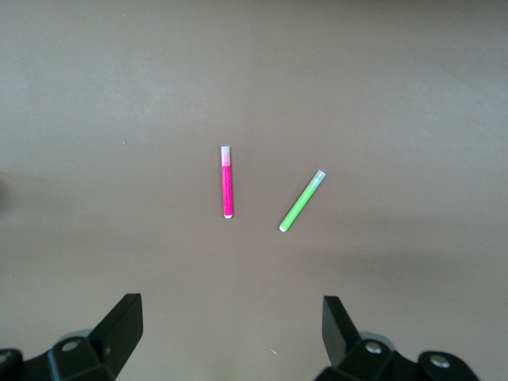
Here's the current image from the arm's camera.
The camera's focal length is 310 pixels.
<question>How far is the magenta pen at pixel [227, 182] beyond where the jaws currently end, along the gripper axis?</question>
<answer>40.9 cm.</answer>
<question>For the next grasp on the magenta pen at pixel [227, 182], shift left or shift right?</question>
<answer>Left.</answer>
